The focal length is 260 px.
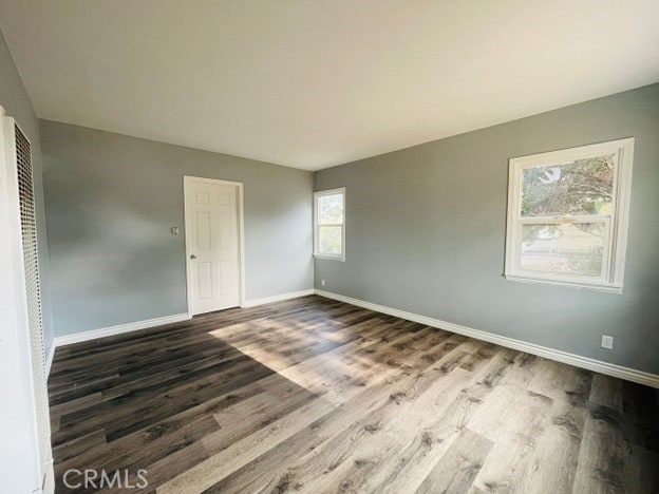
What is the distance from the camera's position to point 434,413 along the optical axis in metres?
1.89

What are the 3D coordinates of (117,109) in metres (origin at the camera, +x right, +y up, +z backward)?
(-2.05, 1.34, -2.56)

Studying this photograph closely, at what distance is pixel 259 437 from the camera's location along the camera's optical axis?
1.66 meters

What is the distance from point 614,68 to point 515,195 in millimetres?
1177

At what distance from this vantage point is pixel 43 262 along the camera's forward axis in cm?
255

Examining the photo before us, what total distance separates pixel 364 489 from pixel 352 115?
292 cm

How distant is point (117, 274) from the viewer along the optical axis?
324 cm

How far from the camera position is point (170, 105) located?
2.48m

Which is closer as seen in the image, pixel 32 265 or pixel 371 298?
pixel 32 265

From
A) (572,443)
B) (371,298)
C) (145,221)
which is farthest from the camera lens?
(371,298)

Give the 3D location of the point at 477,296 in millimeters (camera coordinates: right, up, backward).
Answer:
(1772, -586, -3152)

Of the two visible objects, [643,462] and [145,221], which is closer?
[643,462]

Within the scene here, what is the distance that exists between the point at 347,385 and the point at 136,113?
3.29 metres

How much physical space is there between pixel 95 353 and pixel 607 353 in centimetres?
498

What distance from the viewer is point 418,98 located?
93.4 inches

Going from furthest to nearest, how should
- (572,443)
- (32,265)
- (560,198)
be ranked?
(560,198) → (572,443) → (32,265)

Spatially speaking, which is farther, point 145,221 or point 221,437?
point 145,221

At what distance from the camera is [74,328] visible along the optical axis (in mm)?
3012

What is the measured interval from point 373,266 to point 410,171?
5.06ft

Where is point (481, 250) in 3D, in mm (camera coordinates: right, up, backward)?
(1784, -44, -3107)

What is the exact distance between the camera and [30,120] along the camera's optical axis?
2324 millimetres

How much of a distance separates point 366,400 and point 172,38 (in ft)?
9.17

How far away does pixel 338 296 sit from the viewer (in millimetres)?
4867
